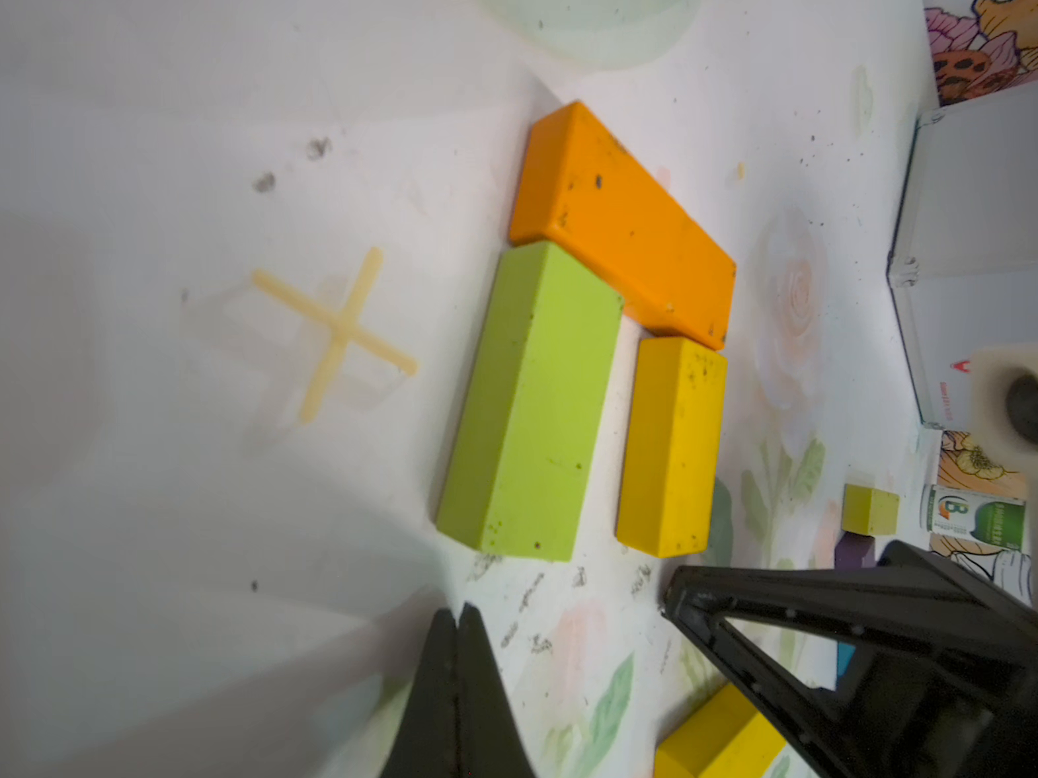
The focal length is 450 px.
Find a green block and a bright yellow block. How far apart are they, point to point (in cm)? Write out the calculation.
Green block: pixel (552, 323), depth ≈ 9.3 cm
Bright yellow block: pixel (715, 755), depth ≈ 15.5 cm
Gap across the image ≈ 15.1 cm
Depth gap = 15.5 - 9.3 = 6.2 cm
Total distance = √(gap across the image² + depth gap²) = √(15.1² + 6.2²) = 16.3 cm
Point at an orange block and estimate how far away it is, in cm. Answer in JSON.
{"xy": [592, 202], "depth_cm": 9.9}
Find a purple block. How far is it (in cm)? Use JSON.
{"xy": [856, 546], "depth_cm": 28.7}
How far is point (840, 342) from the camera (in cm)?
27.0
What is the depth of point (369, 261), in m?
0.083
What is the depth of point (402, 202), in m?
0.086
